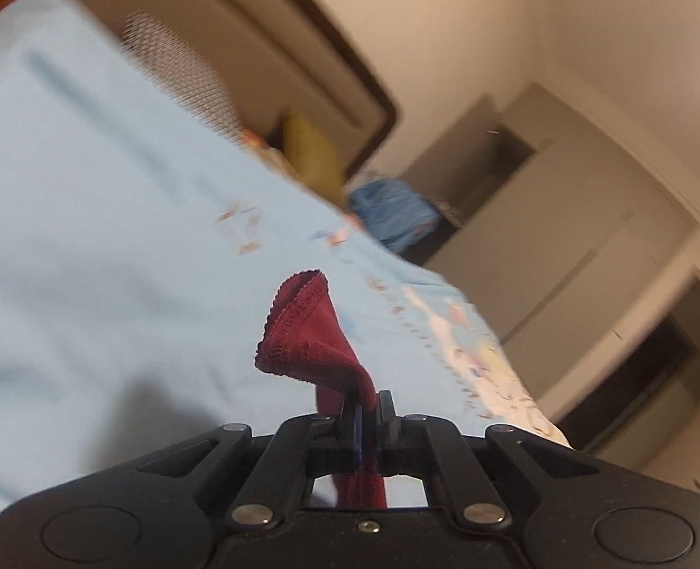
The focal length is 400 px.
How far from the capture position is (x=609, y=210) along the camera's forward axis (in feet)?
7.974

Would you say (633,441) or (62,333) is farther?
(633,441)

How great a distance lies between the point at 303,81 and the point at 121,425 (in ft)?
5.137

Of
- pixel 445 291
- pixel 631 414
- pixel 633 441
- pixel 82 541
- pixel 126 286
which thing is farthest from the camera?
pixel 631 414

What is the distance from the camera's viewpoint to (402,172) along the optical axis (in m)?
2.794

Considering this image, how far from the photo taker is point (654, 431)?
8.746 ft

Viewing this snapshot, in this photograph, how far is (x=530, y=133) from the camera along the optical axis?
2789 millimetres

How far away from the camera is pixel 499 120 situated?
2.940 m

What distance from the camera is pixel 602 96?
2.477 m

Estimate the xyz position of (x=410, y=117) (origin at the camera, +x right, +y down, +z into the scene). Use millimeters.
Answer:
(379, -1094, 2402)

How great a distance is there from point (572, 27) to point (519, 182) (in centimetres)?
134.1

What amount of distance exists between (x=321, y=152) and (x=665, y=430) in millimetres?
3602

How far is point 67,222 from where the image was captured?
197 millimetres

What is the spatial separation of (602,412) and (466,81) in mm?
3572

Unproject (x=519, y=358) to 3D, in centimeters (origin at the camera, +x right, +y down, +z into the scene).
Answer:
(120.1, 51.9, 258.2)

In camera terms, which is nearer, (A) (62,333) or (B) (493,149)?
(A) (62,333)

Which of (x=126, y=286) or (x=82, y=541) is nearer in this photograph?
(x=82, y=541)

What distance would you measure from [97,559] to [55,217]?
0.217 meters

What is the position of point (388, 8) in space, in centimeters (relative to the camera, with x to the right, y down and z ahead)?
(17.2, -141.1, 164.6)

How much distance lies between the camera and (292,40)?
4.196ft

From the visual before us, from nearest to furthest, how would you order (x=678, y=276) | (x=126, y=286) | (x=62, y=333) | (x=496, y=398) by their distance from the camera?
1. (x=62, y=333)
2. (x=126, y=286)
3. (x=496, y=398)
4. (x=678, y=276)

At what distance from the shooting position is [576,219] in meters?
2.533

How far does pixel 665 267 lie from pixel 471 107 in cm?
187.4
